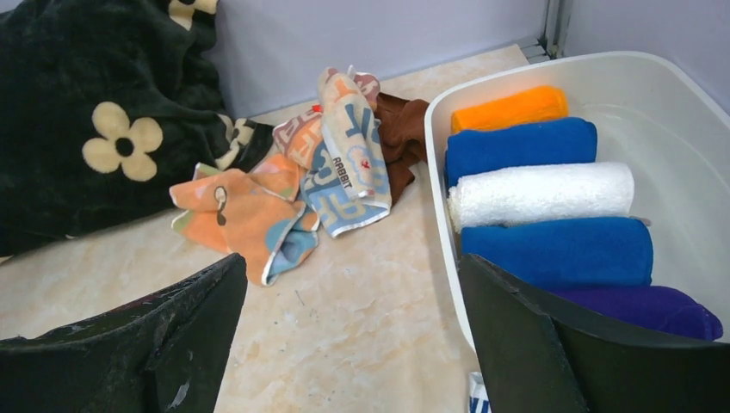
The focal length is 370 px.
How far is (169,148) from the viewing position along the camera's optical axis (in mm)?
523

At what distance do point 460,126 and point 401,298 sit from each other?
217 millimetres

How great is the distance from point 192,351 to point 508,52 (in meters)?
0.643

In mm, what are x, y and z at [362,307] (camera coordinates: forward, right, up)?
(416, -3, -110)

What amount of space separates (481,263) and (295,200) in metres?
0.419

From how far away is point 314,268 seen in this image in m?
0.461

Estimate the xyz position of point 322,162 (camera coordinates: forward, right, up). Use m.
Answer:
(0.472, -0.054, 0.059)

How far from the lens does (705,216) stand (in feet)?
1.142

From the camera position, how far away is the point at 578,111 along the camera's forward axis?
1.499ft

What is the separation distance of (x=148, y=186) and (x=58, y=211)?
135 mm

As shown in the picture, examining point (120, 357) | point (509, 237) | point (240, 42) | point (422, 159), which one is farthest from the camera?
point (240, 42)

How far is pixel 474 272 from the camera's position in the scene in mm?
130

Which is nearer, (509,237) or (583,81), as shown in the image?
(509,237)

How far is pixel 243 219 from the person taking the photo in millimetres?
488

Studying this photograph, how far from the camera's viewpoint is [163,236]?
0.562 metres

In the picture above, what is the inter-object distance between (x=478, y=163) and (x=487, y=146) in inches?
0.87

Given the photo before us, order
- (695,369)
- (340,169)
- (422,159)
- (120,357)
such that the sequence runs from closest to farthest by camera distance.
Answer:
(695,369), (120,357), (340,169), (422,159)

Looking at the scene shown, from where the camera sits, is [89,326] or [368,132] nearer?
[89,326]

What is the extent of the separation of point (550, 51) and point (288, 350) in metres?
0.608

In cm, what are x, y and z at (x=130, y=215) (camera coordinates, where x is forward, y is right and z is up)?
(56.1, -35.7, -1.0)

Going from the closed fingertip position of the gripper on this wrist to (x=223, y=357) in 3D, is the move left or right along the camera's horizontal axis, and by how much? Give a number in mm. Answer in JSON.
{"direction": "left", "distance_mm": 43}

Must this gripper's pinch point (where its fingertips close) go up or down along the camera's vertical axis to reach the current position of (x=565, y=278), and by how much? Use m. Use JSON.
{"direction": "down", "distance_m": 0.041}

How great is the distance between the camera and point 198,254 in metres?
0.523

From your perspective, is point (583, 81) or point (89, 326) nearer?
point (89, 326)

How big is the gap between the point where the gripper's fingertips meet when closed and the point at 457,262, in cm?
21.9

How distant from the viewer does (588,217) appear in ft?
1.151

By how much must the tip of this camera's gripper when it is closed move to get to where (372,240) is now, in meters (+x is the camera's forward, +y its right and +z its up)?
(0.314, 0.013, -0.019)
